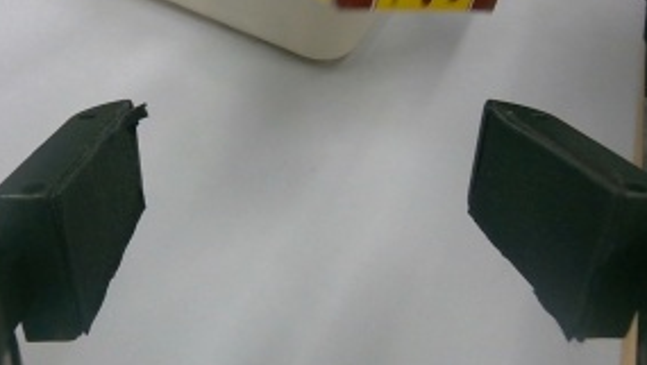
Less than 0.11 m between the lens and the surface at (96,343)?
No.
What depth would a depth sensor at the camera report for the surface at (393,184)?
It's roughly 0.236 m from the lens.
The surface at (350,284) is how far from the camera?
It's 0.200 m away.
